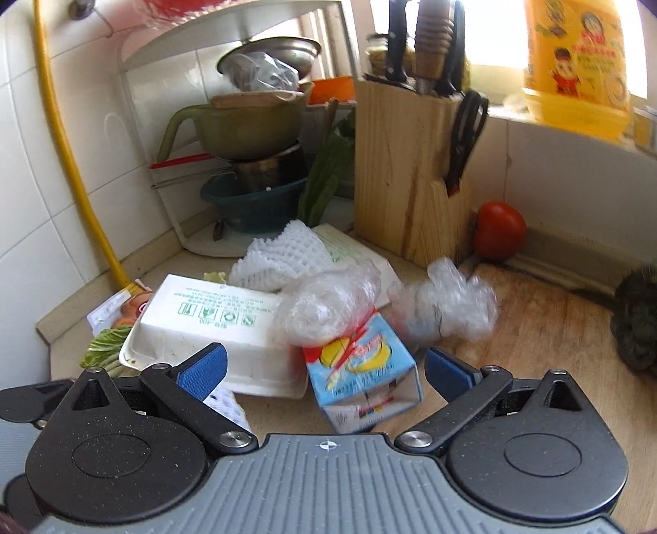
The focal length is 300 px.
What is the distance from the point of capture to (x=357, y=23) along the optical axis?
400mm

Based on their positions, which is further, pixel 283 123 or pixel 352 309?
pixel 283 123

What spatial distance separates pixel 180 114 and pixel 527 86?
1.456 ft

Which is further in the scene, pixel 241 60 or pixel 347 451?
pixel 241 60

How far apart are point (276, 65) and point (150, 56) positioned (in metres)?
0.192

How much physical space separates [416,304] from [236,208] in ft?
0.948

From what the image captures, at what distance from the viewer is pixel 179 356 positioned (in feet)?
0.666

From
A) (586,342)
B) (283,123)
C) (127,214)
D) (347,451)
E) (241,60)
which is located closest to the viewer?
(347,451)

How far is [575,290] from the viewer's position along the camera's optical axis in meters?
0.236

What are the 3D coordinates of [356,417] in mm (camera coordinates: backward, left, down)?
(-177, -18, 89)

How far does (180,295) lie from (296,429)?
5.60 inches

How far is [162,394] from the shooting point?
6.8cm

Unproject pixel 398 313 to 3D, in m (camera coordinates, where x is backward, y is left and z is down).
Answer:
(-0.232, -0.055, 0.029)

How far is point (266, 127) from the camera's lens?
35.7cm

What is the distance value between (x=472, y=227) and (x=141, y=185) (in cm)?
48.2

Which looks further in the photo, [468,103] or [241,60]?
[241,60]

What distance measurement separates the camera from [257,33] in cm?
38.2

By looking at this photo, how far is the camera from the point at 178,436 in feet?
0.171

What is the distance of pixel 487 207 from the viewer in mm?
301

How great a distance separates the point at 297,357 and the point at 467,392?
0.165 metres

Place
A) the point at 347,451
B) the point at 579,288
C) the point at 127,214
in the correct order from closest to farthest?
the point at 347,451
the point at 579,288
the point at 127,214

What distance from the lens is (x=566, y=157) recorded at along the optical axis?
9.43 inches

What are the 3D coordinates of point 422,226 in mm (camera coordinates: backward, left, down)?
(-310, -100, -52)
